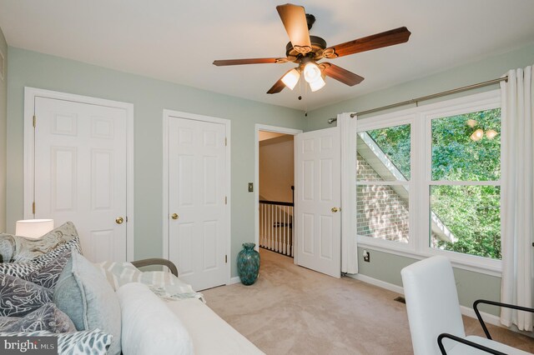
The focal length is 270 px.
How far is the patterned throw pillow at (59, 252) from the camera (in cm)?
143.7
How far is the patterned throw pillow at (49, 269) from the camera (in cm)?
115.8
